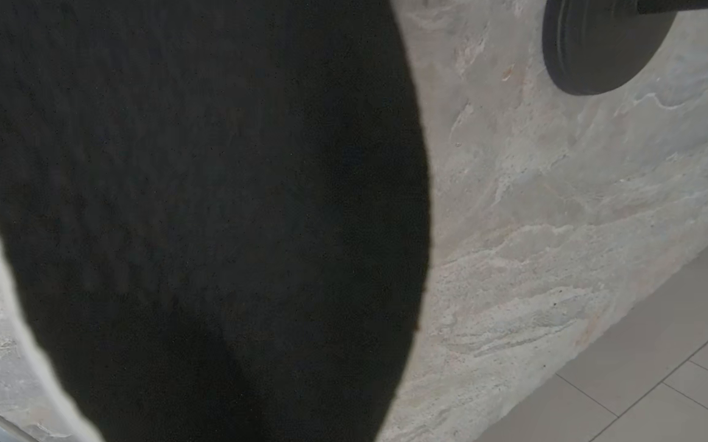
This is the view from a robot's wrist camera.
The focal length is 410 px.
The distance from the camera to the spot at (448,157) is 33.8 cm.
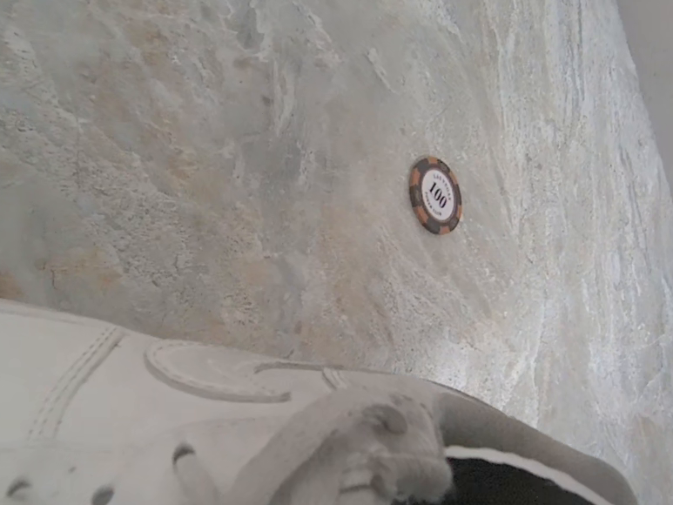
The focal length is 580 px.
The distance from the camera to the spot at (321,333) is 25.0 cm.
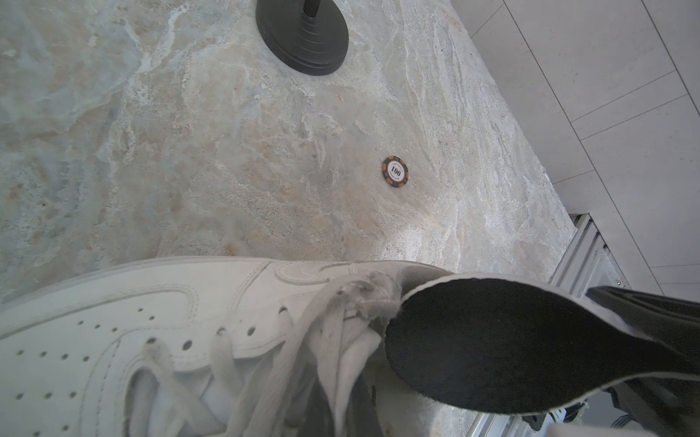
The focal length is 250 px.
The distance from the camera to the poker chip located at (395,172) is 32.7 cm.
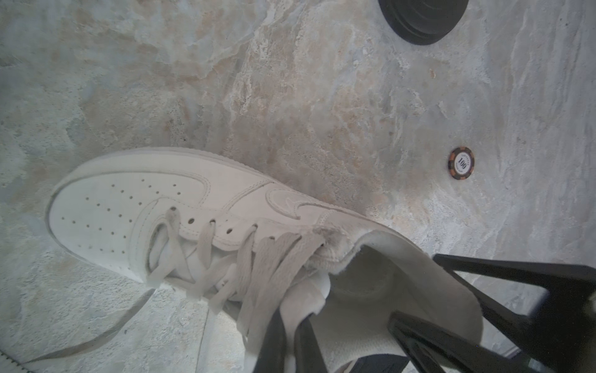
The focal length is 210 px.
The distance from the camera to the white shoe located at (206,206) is 12.9 cm.
